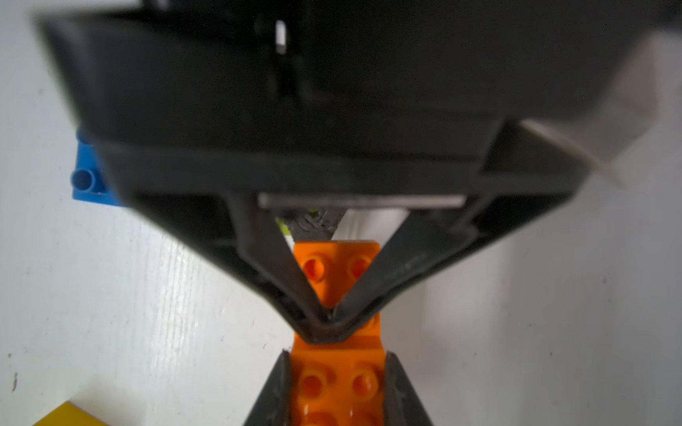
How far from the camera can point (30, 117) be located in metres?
0.120

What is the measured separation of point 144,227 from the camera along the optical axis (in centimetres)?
12.3

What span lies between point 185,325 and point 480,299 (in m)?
0.143

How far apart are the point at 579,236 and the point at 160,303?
0.666 feet

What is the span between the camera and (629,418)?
5.32 inches

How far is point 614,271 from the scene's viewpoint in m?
0.131

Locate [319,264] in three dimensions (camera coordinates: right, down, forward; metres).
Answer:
(-0.008, 0.018, 0.098)

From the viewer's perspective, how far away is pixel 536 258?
13.0cm

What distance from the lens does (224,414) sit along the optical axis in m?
0.129

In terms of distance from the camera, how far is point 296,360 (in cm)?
8.4

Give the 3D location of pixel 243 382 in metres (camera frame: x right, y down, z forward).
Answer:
(-0.048, 0.078, 0.128)

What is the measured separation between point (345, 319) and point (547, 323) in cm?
11.4

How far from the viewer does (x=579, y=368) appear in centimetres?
13.3

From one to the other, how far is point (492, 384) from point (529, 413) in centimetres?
2.4

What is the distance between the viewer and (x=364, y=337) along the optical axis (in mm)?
94

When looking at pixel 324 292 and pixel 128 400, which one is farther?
pixel 128 400

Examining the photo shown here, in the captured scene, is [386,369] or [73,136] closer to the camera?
[386,369]

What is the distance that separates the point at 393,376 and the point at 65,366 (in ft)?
0.522

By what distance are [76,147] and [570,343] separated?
0.252 meters

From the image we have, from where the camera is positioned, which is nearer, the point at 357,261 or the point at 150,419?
the point at 357,261

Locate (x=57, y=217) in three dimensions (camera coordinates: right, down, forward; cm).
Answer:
(-13.5, 0.2, 12.2)
